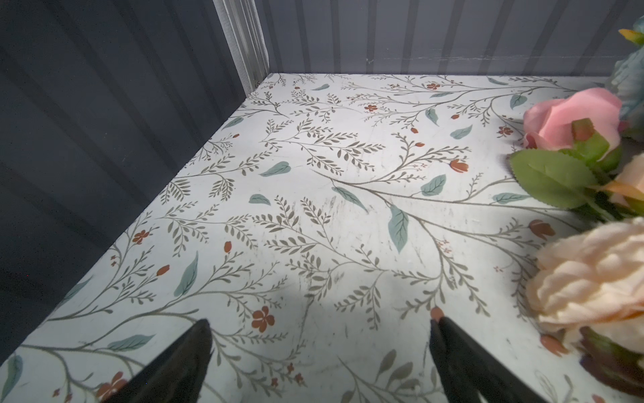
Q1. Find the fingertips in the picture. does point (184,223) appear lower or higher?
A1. higher

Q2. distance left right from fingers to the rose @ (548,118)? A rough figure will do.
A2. right 7 in

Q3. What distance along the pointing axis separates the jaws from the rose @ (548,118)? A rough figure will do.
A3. about 5 in

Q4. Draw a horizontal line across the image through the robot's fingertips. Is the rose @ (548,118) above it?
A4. yes

